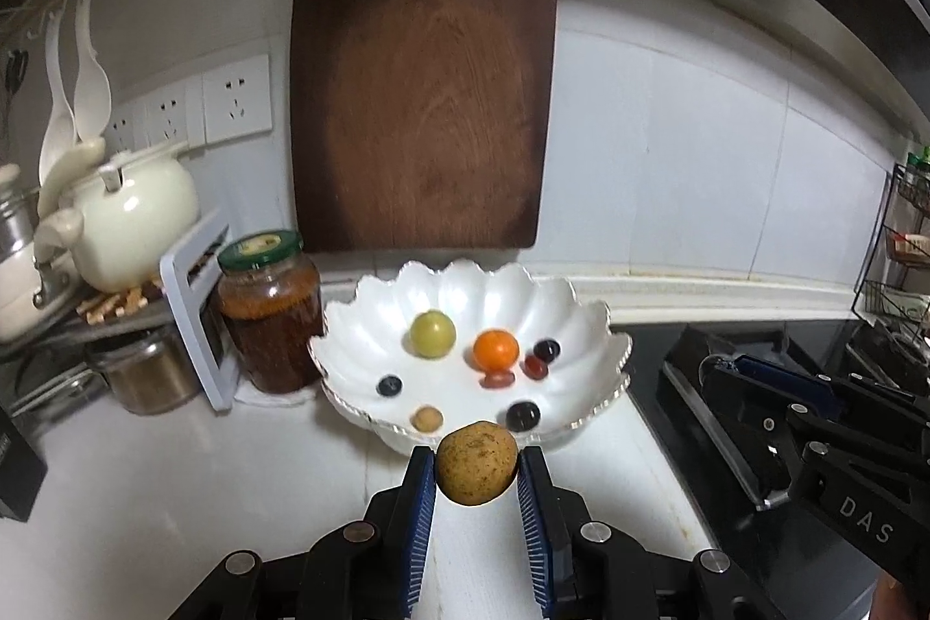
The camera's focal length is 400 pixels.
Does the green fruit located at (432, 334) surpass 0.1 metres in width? No
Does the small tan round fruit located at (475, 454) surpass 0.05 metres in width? No
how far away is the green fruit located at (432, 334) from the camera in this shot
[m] 0.393 metres
